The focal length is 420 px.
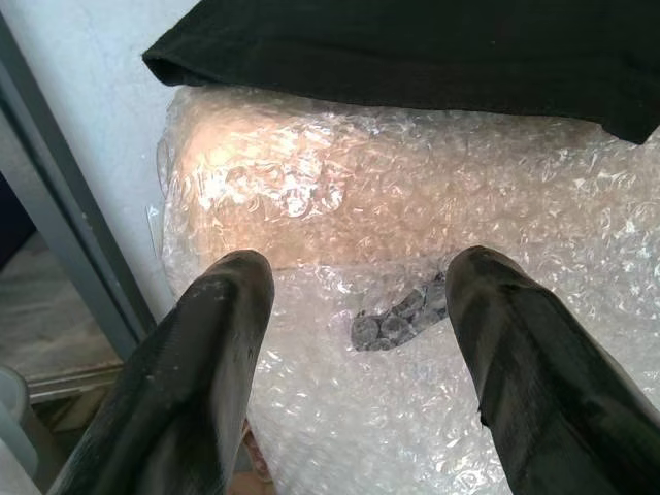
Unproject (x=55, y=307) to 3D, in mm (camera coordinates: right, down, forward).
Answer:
(-572, 126, 858)

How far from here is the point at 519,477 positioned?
6.8cm

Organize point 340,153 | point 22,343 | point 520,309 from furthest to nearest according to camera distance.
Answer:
point 22,343 → point 340,153 → point 520,309

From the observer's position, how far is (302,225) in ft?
0.47

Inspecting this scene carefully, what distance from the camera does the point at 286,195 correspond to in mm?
141

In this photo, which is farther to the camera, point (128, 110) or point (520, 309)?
point (128, 110)

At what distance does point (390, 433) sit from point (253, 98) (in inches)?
5.98

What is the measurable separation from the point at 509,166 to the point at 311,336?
0.306 ft

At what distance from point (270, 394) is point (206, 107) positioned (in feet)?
0.39

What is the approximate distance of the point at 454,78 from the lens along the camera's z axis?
149mm

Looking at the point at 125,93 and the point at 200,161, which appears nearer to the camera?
the point at 200,161

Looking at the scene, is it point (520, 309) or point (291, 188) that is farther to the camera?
point (291, 188)

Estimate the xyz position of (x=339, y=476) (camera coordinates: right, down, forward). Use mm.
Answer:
(3, 112, 203)

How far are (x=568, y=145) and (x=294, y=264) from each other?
101 mm

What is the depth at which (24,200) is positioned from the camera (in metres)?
0.51

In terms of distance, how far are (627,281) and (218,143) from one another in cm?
15.5

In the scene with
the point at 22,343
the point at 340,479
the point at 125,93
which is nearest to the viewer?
the point at 340,479

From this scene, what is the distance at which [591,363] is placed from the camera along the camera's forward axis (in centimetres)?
6.0

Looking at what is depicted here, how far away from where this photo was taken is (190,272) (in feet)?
0.51

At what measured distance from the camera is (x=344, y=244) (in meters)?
0.14

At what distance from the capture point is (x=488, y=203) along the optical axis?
0.462 feet

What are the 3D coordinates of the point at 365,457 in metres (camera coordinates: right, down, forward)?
(0.015, 0.098, 0.195)

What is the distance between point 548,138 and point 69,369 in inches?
40.78
